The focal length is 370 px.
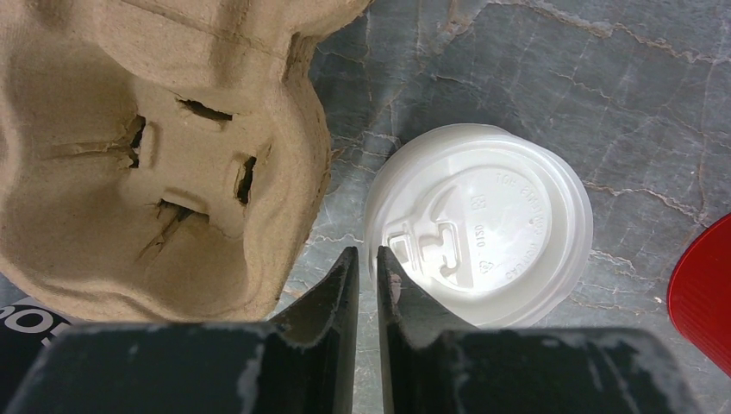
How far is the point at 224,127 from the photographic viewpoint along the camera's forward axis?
0.485ft

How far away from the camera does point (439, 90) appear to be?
6.91 inches

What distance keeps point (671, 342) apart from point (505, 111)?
0.603ft

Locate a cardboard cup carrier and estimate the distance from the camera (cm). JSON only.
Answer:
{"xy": [146, 146], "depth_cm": 14.9}

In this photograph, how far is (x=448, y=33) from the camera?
166 millimetres

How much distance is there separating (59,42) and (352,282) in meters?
0.111

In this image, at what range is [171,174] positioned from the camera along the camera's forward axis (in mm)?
156

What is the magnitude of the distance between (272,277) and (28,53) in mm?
95

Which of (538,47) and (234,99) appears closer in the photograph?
(234,99)

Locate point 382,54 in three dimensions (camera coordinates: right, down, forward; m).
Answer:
(0.005, -0.070, 0.170)

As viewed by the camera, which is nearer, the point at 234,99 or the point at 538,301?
the point at 234,99

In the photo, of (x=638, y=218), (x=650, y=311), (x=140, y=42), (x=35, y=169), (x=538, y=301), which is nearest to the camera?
(x=140, y=42)

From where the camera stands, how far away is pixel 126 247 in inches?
5.55

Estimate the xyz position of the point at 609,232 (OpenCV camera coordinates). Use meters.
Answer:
(0.129, 0.013, 0.201)

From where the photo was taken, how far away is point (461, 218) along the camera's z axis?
15.1cm

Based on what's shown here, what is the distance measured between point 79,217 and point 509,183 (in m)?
0.167

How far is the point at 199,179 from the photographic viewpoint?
0.513 ft

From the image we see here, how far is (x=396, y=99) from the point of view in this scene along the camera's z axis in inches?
6.99
